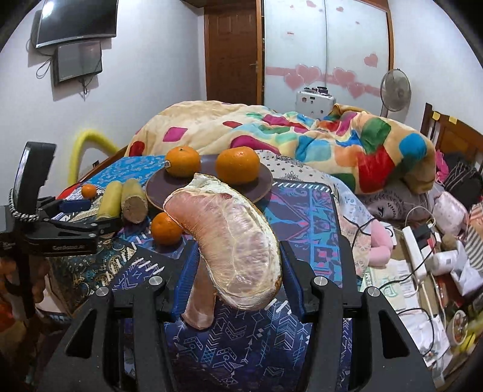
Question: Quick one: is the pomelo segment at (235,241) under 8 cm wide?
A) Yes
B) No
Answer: A

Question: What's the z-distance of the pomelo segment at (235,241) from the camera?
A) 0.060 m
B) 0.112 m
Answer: B

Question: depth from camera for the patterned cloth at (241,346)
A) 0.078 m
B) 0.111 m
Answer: B

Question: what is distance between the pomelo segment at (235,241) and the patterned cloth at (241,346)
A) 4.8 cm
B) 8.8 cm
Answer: B

